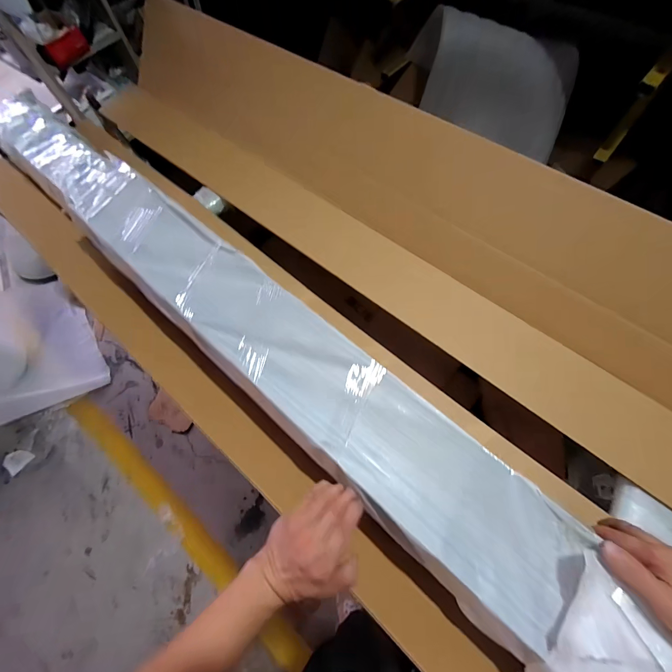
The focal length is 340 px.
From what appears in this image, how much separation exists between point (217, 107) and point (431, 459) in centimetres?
106.2

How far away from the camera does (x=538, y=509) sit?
15.84 inches

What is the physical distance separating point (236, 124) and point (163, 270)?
1.896ft

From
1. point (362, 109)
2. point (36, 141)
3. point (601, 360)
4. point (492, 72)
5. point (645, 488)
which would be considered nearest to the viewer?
point (645, 488)

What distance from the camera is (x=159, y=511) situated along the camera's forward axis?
1.394 m

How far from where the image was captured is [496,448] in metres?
0.587

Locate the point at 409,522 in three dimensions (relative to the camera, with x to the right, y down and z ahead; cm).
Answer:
(9.0, 22.8, 40.9)

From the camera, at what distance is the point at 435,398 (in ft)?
2.054

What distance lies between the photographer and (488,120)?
1.256 metres

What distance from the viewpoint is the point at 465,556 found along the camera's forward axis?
0.391 m

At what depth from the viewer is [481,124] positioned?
4.144 feet

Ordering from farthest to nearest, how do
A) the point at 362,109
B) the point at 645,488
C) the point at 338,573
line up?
the point at 362,109, the point at 645,488, the point at 338,573

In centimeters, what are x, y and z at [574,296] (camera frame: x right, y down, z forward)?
(45.4, -7.6, 63.9)

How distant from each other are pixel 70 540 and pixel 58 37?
6.199 ft

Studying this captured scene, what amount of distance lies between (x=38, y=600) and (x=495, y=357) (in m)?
1.863

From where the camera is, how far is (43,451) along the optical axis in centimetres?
156.5

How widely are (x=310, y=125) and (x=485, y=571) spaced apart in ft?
3.079

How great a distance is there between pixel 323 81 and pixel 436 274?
0.526 meters

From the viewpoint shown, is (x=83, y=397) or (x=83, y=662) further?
(x=83, y=397)

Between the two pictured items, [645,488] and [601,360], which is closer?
[645,488]

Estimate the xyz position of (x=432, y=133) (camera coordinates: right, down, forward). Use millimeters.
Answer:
(216, -453, 749)

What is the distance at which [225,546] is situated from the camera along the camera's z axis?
52.76 inches
